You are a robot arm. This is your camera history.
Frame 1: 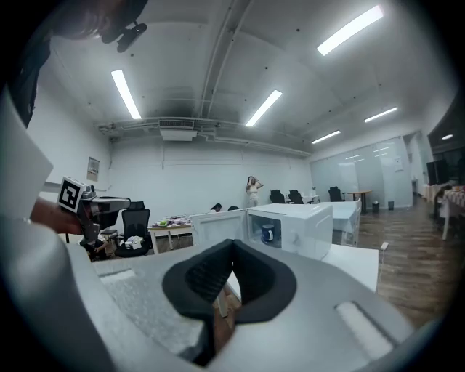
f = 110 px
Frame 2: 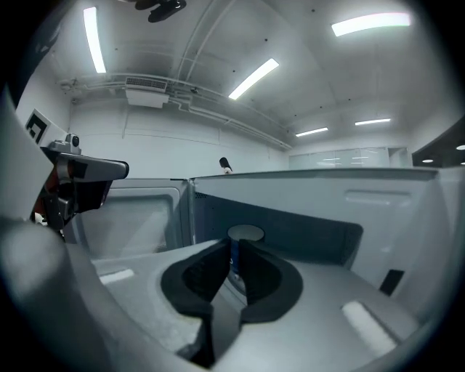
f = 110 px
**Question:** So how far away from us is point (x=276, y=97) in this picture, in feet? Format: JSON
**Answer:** {"result_ft": 9.8}

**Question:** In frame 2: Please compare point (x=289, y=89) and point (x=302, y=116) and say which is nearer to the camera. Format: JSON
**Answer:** {"result": "point (x=289, y=89)"}

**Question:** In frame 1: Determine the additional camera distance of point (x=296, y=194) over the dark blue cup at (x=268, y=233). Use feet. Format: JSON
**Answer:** {"result_ft": 10.1}

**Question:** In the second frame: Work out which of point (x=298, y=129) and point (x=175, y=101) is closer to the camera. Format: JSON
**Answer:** {"result": "point (x=175, y=101)"}

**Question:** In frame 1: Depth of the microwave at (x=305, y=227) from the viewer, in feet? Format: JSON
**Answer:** {"result_ft": 1.1}

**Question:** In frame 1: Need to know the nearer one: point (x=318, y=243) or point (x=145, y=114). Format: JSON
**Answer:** {"result": "point (x=318, y=243)"}

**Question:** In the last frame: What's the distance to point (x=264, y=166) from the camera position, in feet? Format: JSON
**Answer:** {"result_ft": 15.4}

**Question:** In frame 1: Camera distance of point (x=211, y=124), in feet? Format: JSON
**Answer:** {"result_ft": 10.2}

